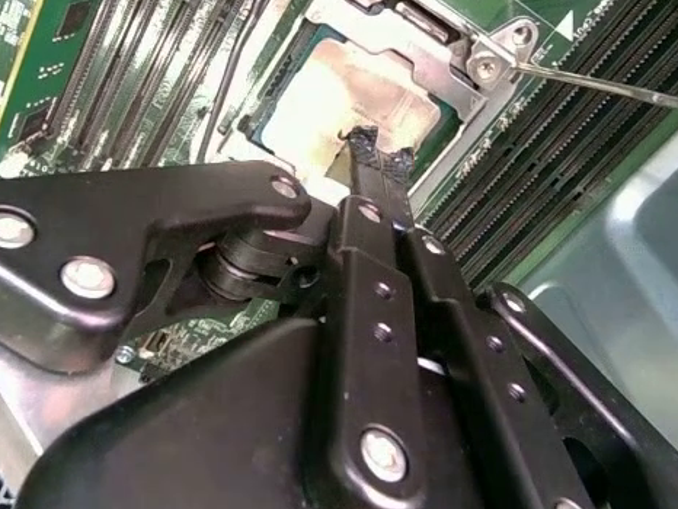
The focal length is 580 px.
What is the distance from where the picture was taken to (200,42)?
159 mm

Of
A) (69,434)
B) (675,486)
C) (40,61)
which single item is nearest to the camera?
(69,434)

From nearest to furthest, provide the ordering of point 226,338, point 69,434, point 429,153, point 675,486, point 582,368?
point 69,434 → point 675,486 → point 582,368 → point 429,153 → point 226,338

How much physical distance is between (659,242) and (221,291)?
13.8 cm

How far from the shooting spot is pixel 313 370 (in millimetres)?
80

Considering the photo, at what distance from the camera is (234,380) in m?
0.072

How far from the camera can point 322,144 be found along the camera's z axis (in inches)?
6.81

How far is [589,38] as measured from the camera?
16.4 cm

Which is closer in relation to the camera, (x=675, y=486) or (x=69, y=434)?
(x=69, y=434)

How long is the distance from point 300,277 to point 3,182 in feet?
0.187

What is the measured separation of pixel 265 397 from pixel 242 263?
40 mm

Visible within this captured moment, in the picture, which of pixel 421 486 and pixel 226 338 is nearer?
pixel 421 486

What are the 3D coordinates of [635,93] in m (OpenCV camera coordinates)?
(0.063, -0.034, 0.122)

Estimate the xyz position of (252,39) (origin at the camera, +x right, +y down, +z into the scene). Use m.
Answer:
(-0.024, -0.061, 0.159)

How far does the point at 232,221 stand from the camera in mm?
98

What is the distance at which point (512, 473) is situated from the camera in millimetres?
72

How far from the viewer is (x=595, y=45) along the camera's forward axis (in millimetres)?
160

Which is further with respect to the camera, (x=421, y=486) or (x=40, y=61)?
(x=40, y=61)

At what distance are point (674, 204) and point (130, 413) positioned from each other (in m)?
0.176

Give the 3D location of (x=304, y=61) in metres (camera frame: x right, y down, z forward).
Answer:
(-0.010, -0.054, 0.158)

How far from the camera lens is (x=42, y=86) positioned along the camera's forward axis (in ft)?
0.486

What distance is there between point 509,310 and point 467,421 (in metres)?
0.040
